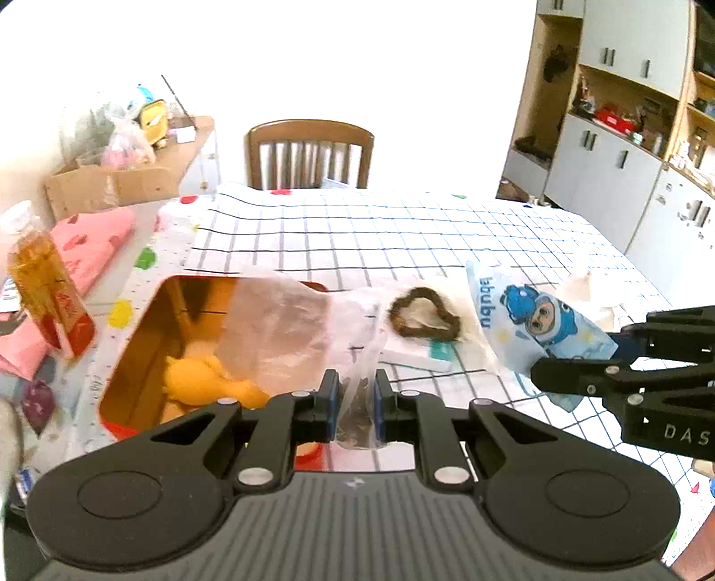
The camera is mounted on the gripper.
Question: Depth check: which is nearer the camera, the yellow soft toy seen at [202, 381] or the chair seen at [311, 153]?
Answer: The yellow soft toy

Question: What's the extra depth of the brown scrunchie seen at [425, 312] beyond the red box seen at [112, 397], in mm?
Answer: 140 mm

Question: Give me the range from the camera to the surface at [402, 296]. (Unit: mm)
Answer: 370 mm

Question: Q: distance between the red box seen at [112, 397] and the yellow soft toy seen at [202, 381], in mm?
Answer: 87 mm

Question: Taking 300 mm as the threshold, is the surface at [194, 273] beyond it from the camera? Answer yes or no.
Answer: Yes

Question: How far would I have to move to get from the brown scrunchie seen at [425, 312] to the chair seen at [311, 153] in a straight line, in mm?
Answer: 1030 mm

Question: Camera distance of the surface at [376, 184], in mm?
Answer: 1397 mm

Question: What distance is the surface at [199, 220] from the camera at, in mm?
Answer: 542 mm

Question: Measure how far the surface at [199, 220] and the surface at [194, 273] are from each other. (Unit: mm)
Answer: 169 mm

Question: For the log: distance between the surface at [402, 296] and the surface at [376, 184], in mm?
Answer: 1139 mm

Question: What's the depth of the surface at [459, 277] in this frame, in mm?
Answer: 433 mm

